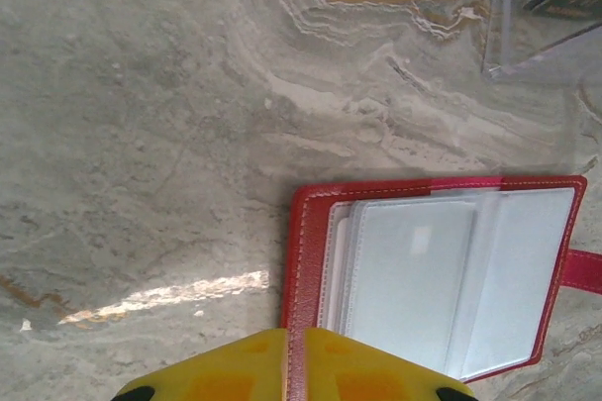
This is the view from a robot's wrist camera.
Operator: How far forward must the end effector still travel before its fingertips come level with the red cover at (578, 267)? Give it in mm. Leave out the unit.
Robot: 99
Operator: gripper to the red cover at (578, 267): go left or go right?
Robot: right
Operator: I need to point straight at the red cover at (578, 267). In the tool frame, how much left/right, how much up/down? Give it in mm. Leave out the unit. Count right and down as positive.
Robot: [148, 45]
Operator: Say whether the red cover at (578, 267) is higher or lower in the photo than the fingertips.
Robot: higher
